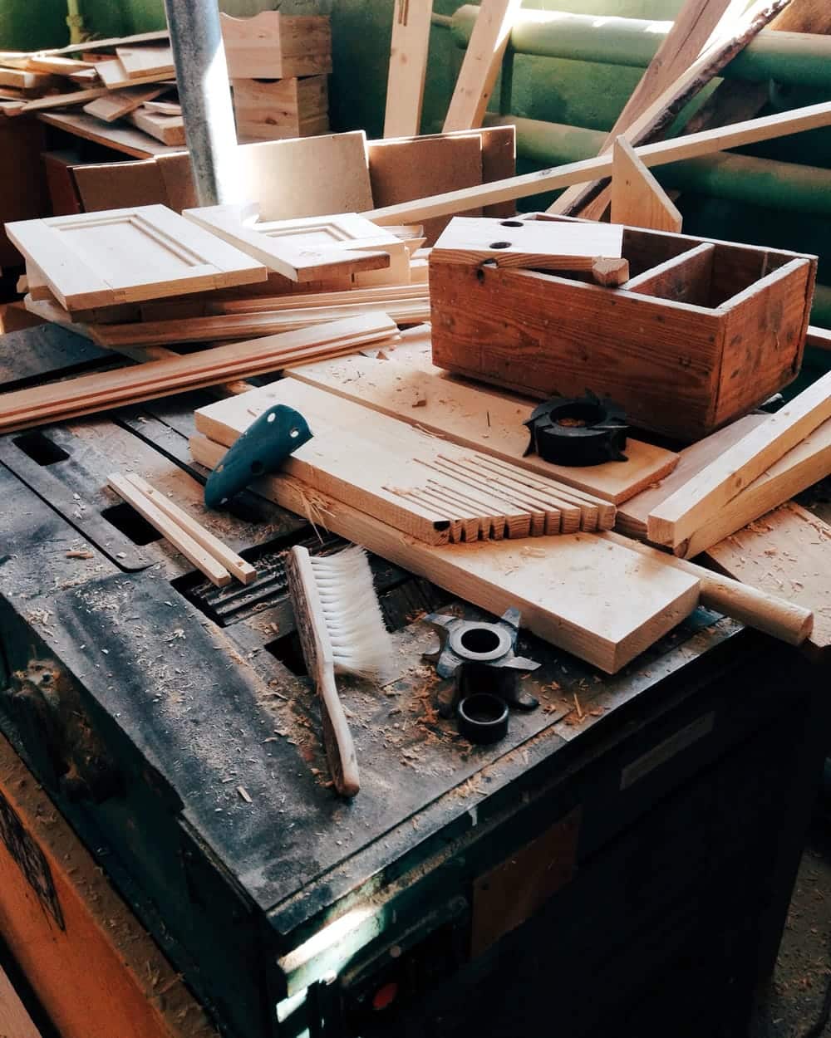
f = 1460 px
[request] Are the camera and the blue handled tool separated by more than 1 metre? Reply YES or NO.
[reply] YES
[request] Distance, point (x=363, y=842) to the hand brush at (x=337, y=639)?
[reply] about 0.25 metres
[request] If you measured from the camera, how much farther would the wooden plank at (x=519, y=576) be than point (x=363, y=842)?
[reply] about 0.25 metres
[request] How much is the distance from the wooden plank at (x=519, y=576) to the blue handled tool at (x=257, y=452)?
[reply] about 0.38 metres
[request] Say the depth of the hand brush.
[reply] about 1.51 metres
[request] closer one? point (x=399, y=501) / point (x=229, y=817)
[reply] point (x=229, y=817)
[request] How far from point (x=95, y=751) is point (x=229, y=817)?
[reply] about 0.26 metres
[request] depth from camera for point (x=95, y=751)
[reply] about 1.55 metres
